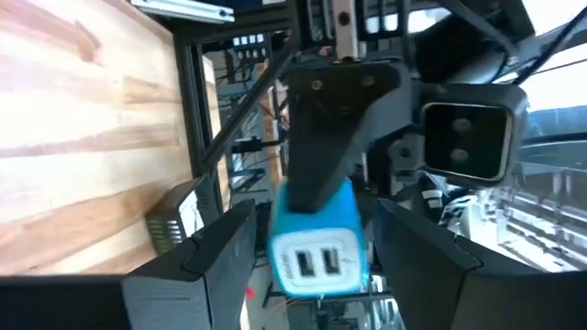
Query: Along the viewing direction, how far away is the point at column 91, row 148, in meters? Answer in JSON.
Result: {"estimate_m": 0.288}
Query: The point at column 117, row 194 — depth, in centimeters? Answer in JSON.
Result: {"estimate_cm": 31.8}
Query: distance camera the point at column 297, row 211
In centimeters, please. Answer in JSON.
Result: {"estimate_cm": 10.7}
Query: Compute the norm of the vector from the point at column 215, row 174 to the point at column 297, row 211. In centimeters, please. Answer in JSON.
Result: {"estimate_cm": 43.5}
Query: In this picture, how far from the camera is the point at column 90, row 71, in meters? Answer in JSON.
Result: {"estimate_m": 0.297}
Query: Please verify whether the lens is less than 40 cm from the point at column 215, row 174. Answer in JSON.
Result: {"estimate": false}
